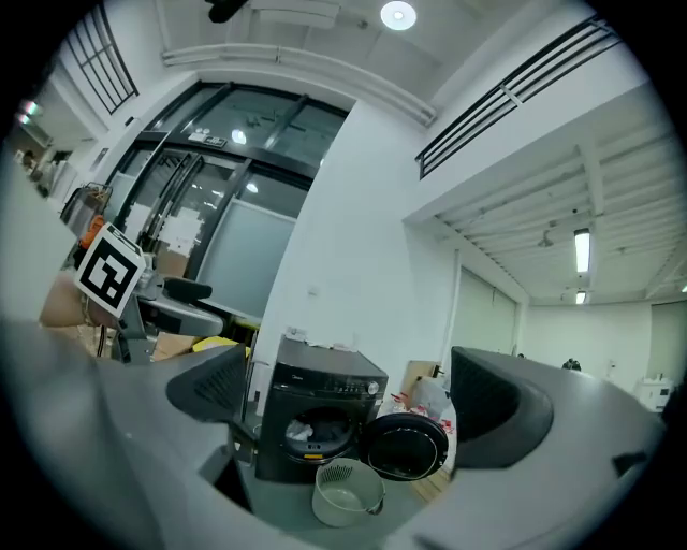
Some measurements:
[request] From where this photo was taken, how far away is the surface at (425, 249)?
[a] 1.0 meters [b] 2.1 meters [c] 1.5 meters [d] 2.9 meters
[reply] [b] 2.1 meters
[request] Order the surface at (330, 330) and the surface at (313, 157) by distance to the camera: which is closest?
[a] the surface at (330, 330) [b] the surface at (313, 157)
[reply] [a] the surface at (330, 330)
[request] Find the distance between the surface at (295, 270) and the camera.
[a] 7.0 meters [b] 1.5 meters [c] 3.3 meters [d] 0.7 meters
[reply] [b] 1.5 meters
[request] Any idea how far the surface at (425, 249) is from the surface at (327, 185)?
[a] 1.5 meters [b] 2.6 meters
[reply] [a] 1.5 meters
